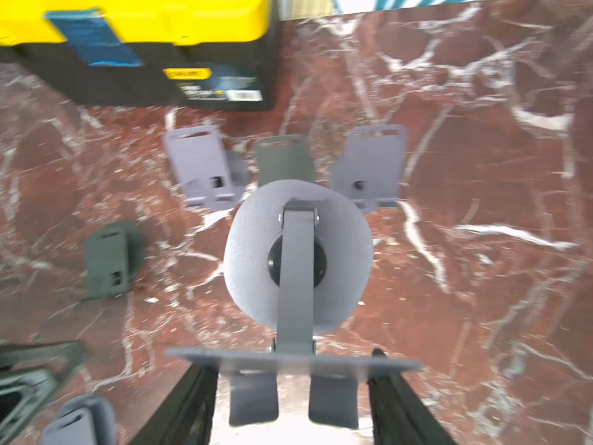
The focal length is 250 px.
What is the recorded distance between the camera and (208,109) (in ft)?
1.226

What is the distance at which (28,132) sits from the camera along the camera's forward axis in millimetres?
396

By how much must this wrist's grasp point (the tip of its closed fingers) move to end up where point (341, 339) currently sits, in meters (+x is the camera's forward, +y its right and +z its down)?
(0.201, 0.054, 0.078)

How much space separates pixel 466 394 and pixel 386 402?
0.940ft

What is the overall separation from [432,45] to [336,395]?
449 millimetres

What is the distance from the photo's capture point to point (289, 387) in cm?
29.0

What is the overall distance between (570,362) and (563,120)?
0.892 feet

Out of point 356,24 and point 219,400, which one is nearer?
point 219,400

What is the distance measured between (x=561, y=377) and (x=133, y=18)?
54.2 cm

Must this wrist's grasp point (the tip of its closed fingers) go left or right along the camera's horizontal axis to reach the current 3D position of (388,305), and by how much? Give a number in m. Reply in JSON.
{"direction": "right", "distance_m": 0.110}

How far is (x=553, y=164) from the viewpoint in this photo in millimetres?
318

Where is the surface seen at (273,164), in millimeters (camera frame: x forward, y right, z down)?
(273, -26, -60)

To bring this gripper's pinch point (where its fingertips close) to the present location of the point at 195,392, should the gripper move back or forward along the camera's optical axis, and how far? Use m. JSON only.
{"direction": "back", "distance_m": 0.025}

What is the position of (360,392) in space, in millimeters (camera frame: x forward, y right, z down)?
(81, 20, 50)

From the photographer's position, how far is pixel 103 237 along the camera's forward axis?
327 millimetres

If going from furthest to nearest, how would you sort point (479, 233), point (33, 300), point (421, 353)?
point (33, 300) > point (479, 233) > point (421, 353)

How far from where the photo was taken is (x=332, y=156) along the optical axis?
0.344 m

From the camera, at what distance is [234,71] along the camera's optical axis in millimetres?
290

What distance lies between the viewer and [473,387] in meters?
0.276

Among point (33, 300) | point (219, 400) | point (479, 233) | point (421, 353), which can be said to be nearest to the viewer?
point (219, 400)

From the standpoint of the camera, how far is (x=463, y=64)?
35.8cm

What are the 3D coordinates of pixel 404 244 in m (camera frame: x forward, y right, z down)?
(0.313, 0.134, 0.025)

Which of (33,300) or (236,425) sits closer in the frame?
(236,425)

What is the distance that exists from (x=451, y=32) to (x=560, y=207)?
0.878ft

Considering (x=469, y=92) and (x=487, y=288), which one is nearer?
(x=487, y=288)

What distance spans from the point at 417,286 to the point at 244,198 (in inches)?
9.49

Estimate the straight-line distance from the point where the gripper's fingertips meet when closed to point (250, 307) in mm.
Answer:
57
